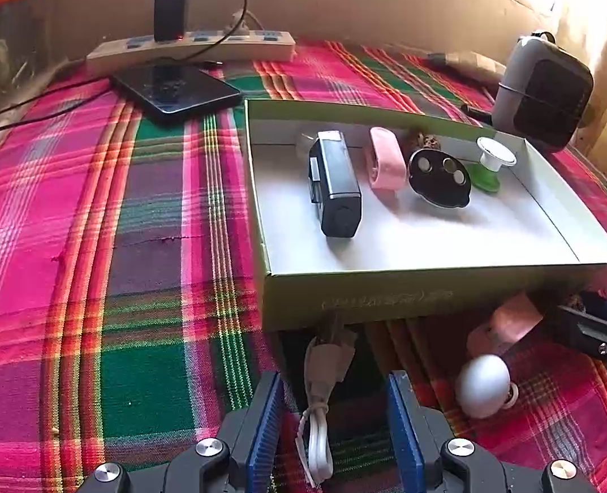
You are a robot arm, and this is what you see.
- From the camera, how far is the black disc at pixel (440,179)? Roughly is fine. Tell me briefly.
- Around 21 cm.
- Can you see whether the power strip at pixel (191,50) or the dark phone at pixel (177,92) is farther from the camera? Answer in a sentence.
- I'd go with the power strip.
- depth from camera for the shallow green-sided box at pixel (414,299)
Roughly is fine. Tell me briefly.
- Roughly 14 cm.
